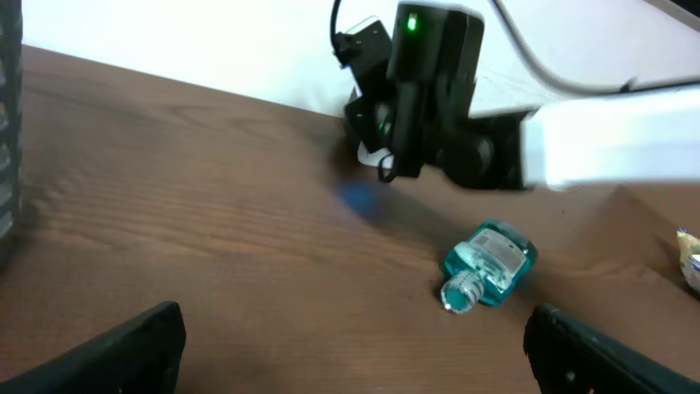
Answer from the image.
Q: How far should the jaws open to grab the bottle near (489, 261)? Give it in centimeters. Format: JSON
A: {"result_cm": 7.0}
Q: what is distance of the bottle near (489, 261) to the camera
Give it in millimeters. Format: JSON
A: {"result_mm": 364}
